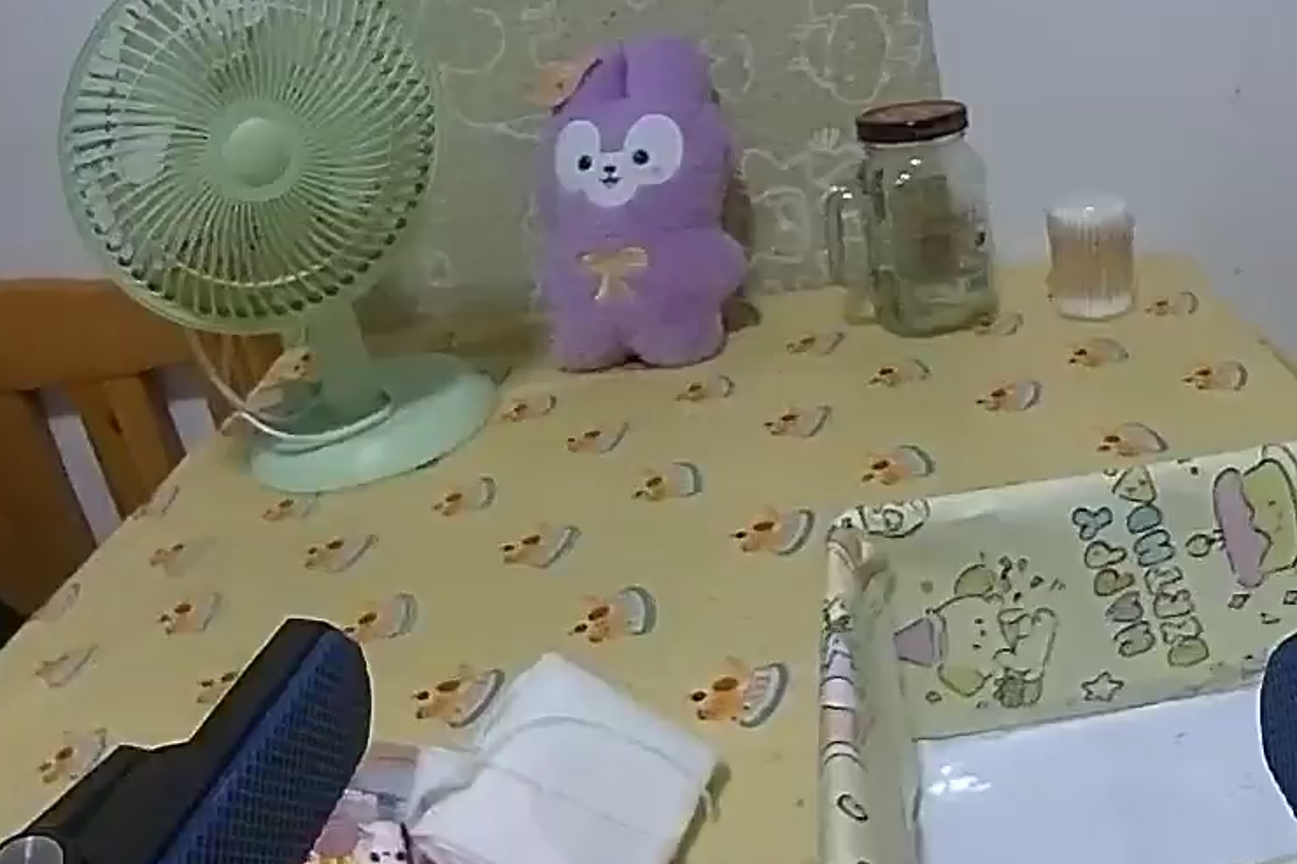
<question>Is the right half of the image free of the green desk fan?</question>
<answer>Yes.</answer>
<question>Assuming grippers parked at each side edge of the image and the closer one picks things up, will the right gripper pick up the small container @ [903, 221]?</question>
<answer>Yes.</answer>
<question>If I want a cropped picture showing the purple plush toy without the green desk fan, should I cut from the left or right side?</question>
<answer>Left.</answer>
<question>To push the small container @ [903, 221] off the nearer of the photo's left and right edges, which side of it do I poke, right or left?</question>
<answer>Left.</answer>
